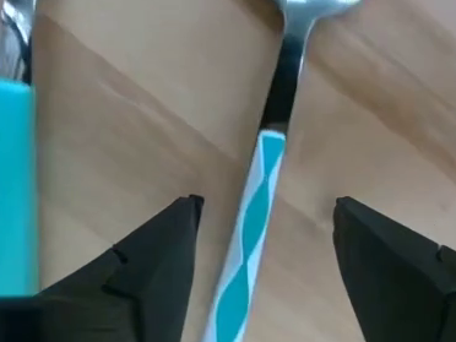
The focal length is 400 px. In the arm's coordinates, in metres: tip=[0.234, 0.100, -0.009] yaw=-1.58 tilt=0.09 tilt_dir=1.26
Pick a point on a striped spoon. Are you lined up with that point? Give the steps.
Striped spoon: at (269, 164)
Where the gripper would land: (275, 218)
Gap right in the image ≈ -0.002 m
Gap up in the image ≈ 0.016 m
Image right, in the arm's axes = (cos(yaw), sin(yaw)) = (cos(-1.58), sin(-1.58)) = (-0.009, -1.000)
Image up, in the arm's axes = (-sin(yaw), cos(yaw)) = (1.000, -0.009)
Move = gap right × image right + gap up × image up = -0.002 × (-0.009, -1.000) + 0.016 × (1.000, -0.009) = (0.016, 0.002) m
Target = tip + move = (0.234, 0.100) + (0.016, 0.002) = (0.250, 0.102) m
Length of the move = √(0.016² + 0.002²) = 0.016 m
Lined up (within 0.02 m)? 0.016 < 0.02, so yes
